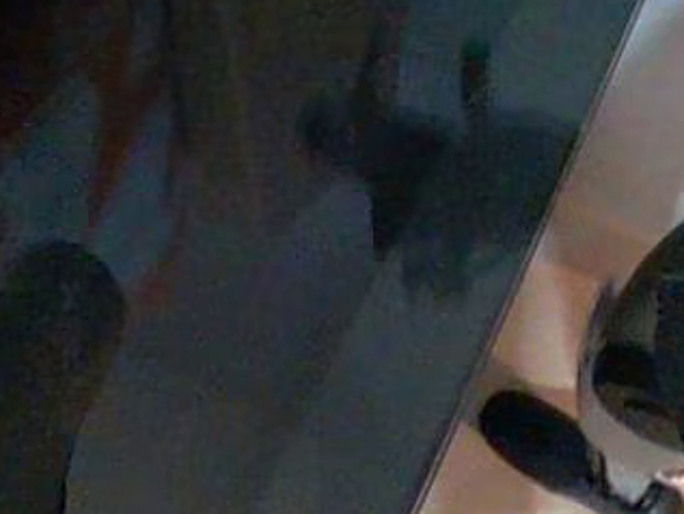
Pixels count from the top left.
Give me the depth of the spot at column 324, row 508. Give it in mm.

It's roughly 247 mm from the lens.

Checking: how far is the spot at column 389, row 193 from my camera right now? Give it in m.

0.277 m.

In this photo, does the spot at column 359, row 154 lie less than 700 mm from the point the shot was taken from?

yep

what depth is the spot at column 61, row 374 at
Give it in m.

Looks like 0.083 m.

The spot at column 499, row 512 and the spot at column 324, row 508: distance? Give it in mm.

Around 652 mm.

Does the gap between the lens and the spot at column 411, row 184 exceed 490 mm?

nope

